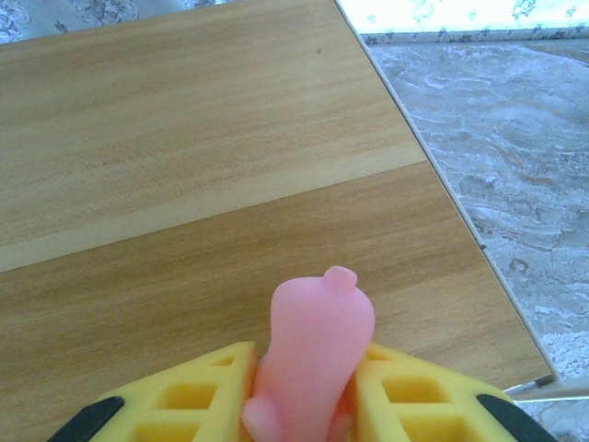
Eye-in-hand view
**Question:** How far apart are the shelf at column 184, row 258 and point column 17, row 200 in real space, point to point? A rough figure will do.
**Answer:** Just about 3 inches.

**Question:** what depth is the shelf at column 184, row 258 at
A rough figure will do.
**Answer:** It's roughly 5 inches from the lens.

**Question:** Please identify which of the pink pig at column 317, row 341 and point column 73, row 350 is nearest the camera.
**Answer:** The pink pig at column 317, row 341 is nearer the lens.

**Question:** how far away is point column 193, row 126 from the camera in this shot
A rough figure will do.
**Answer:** 6 inches from the camera.

